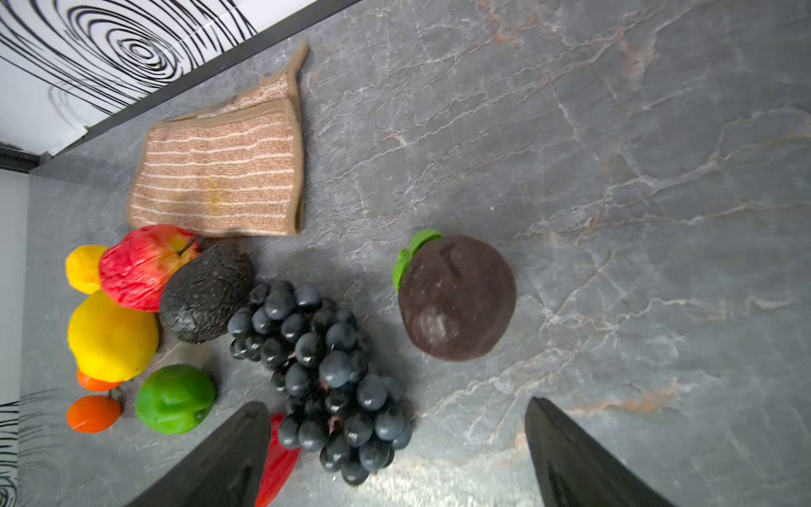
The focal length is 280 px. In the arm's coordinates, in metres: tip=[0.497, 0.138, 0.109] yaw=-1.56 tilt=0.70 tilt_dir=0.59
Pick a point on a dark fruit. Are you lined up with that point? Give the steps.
Dark fruit: at (373, 393)
Where the gripper would land if lowered vertically: (456, 350)
Offset right in the image ≈ -0.042 m
Offset up in the image ≈ -0.020 m
Image right, in the arm's axes = (cos(yaw), sin(yaw)) = (cos(-1.56), sin(-1.56)) = (0.011, -1.000)
Image up, in the arm's axes = (-sin(yaw), cos(yaw)) = (1.000, 0.011)
Move = offset right · image right + offset up · image up = -0.042 · (0.011, -1.000) + (-0.020) · (1.000, 0.011) = (-0.020, 0.042) m
Goal = tip + move = (0.497, 0.138) + (-0.020, 0.042) = (0.477, 0.180) m
Distance to move = √((-0.020)² + 0.042²) = 0.047 m
Lined up (within 0.02 m)? 0.047 ≥ 0.02, so no
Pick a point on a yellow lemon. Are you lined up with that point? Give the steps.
Yellow lemon: at (83, 259)
Where the gripper would land if lowered vertically: (456, 350)
Offset right in the image ≈ -0.377 m
Offset up in the image ≈ 0.066 m
Image right, in the arm's axes = (cos(yaw), sin(yaw)) = (cos(-1.56), sin(-1.56)) = (0.011, -1.000)
Image up, in the arm's axes = (-sin(yaw), cos(yaw)) = (1.000, 0.011)
Move = offset right · image right + offset up · image up = -0.377 · (0.011, -1.000) + 0.066 · (1.000, 0.011) = (0.062, 0.378) m
Goal = tip + move = (0.497, 0.138) + (0.062, 0.378) = (0.559, 0.516) m
Distance to move = √(0.062² + 0.378²) = 0.383 m
Lined up (within 0.02 m)? 0.383 ≥ 0.02, so no
